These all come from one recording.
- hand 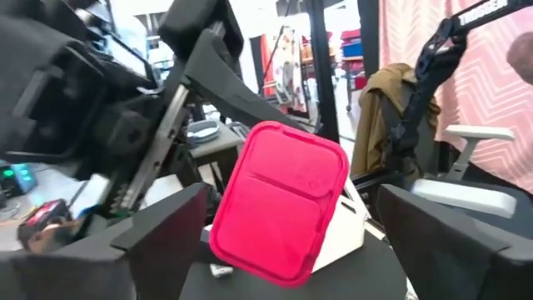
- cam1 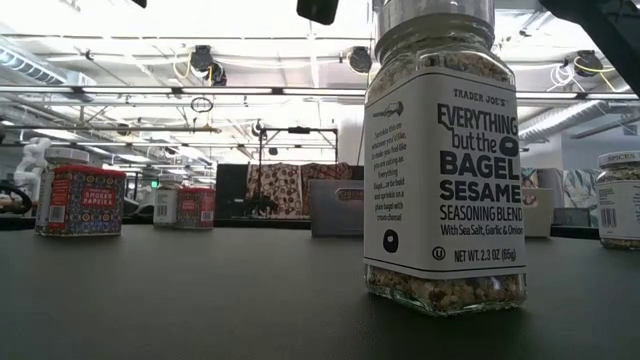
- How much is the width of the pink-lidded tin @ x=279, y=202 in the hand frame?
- 1.9 inches
